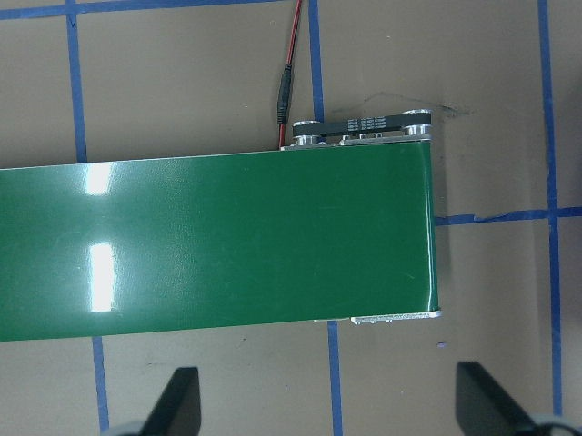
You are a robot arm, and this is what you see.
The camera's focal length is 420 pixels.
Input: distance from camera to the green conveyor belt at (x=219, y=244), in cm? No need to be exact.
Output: approximately 37 cm
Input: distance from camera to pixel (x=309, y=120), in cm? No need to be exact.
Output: approximately 43 cm
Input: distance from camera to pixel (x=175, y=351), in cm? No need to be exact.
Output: approximately 44 cm
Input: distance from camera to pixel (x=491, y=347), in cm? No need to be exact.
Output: approximately 45 cm
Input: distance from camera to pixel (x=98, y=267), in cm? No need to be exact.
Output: approximately 37 cm
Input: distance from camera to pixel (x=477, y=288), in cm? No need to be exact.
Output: approximately 44 cm
